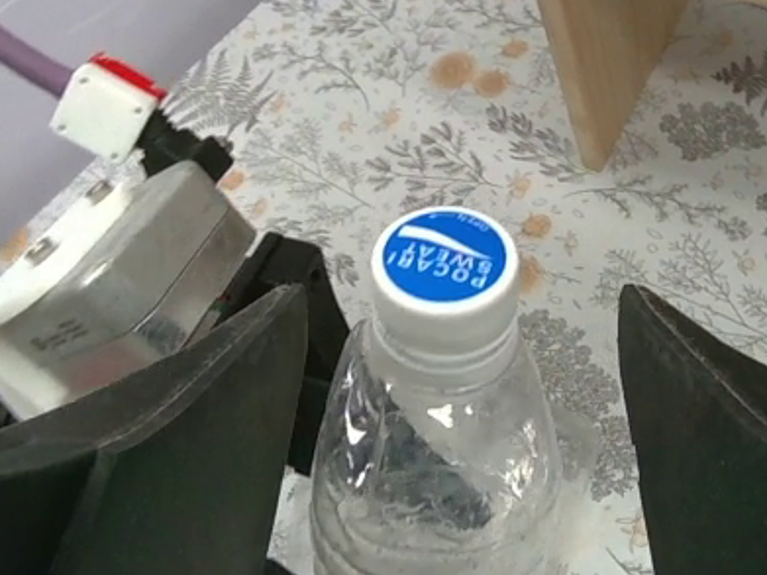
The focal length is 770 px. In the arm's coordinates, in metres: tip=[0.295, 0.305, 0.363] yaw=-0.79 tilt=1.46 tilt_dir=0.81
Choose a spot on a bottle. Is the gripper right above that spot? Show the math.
Bottle: pixel (438, 464)
Going straight down, the gripper lands at: (460, 305)
Error right in the image ≈ -0.016 m
Error up in the image ≈ -0.019 m
Image right, in the arm's axes = (cos(yaw), sin(yaw)) = (cos(-0.79), sin(-0.79)) = (0.704, -0.710)
Image up, in the arm's axes = (-sin(yaw), cos(yaw)) = (0.710, 0.704)
Move = error right * image right + error up * image up = -0.016 * (0.704, -0.710) + (-0.019) * (0.710, 0.704) = (-0.025, -0.002) m
New position = tip + move = (0.295, 0.305) + (-0.025, -0.002) = (0.270, 0.303) m
Length of the move = sqrt((-0.025)^2 + (-0.002)^2) = 0.025 m
Lined up (within 0.02 m)? 0.025 >= 0.02, so no
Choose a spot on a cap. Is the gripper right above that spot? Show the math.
Cap: pixel (442, 261)
Going straight down, the gripper lands at: (460, 305)
Error right in the image ≈ -0.003 m
Error up in the image ≈ 0.008 m
Image right, in the arm's axes = (cos(yaw), sin(yaw)) = (cos(-0.79), sin(-0.79)) = (0.704, -0.710)
Image up, in the arm's axes = (-sin(yaw), cos(yaw)) = (0.710, 0.704)
Move = error right * image right + error up * image up = -0.003 * (0.704, -0.710) + 0.008 * (0.710, 0.704) = (0.004, 0.008) m
New position = tip + move = (0.295, 0.305) + (0.004, 0.008) = (0.299, 0.313) m
Length of the move = sqrt(0.004^2 + 0.008^2) = 0.009 m
Lined up (within 0.02 m)? 0.009 < 0.02, so yes
